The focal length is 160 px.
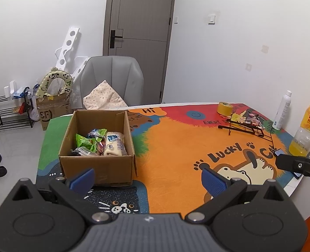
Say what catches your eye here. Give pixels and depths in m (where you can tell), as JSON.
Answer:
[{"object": "black shoe rack", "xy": [10, 112], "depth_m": 1.534}, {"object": "grey chair", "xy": [112, 80], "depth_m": 1.193}, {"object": "tabletop", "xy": [172, 150], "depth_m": 0.508}, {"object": "orange drink bottle", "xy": [304, 130]}, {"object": "grey door", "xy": [138, 42], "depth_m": 1.914}, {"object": "open cardboard box", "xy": [97, 146], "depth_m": 0.411}]

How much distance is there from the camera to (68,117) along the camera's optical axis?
1.990 ft

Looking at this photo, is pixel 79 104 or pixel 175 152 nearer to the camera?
pixel 175 152

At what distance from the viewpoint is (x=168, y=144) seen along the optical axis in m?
0.530

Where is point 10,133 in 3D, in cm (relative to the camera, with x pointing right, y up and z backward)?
(-186.6, -8.1, -150.1)

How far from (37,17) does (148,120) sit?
1.909 metres

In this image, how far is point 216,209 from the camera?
0.210 ft

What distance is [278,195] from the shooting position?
0.069 meters

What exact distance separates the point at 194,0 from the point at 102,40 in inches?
46.38

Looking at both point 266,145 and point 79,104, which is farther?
point 79,104

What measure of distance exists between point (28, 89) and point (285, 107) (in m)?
2.395

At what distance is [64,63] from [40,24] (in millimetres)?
646

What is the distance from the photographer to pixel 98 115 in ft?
1.527

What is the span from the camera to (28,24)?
3.929 feet

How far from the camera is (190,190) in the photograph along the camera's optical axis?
37.6cm

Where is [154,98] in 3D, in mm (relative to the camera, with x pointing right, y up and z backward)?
(-7, 407, -2433)

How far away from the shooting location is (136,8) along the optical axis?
5.433ft

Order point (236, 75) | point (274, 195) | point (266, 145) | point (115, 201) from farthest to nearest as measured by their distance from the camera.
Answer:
point (236, 75) > point (266, 145) > point (115, 201) > point (274, 195)
